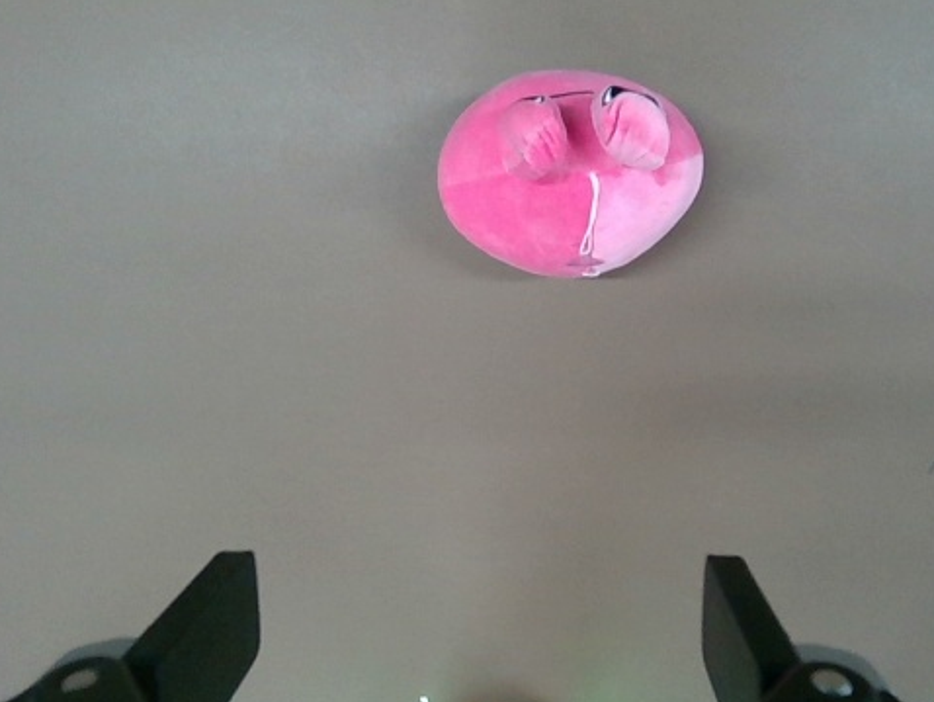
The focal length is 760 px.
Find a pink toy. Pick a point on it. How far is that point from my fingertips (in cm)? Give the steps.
Where the fingertips would meet: at (480, 599), depth: about 16.4 cm
Pink toy: at (571, 169), depth: about 48.9 cm
Ahead = object depth - fingertip depth = 48.9 - 16.4 = 32.5 cm
Right of the fingertips: about 3.9 cm
Down from the fingertips: about -15.5 cm
Distance = sqrt(ahead^2 + right^2 + down^2) = sqrt(32.5^2 + 3.9^2 + (-15.5)^2) = 36.2 cm
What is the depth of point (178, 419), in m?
0.68
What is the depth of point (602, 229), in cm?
51.6
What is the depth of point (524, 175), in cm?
47.4
